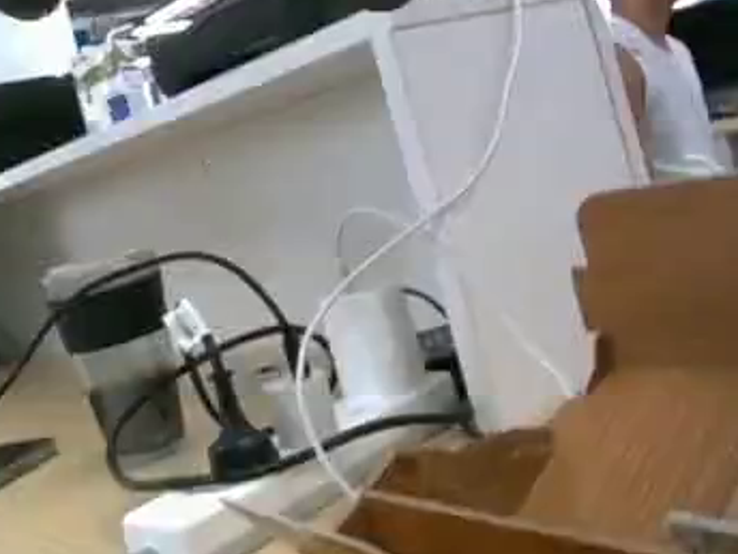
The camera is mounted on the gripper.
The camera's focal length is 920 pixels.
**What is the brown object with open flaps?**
A cardboard box

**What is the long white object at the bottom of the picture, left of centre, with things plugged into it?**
A power strip

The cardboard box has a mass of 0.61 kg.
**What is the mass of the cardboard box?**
The cardboard box has a mass of 0.61 kg.

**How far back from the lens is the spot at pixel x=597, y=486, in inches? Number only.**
11.4

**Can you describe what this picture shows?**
A tilted, blurry view of a cluttered wooden desk shows a power strip with plugs and black and white cables, a container with a dark band, an open cardboard box, and part of a person in a white top in the background.

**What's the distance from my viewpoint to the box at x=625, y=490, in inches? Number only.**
11.2

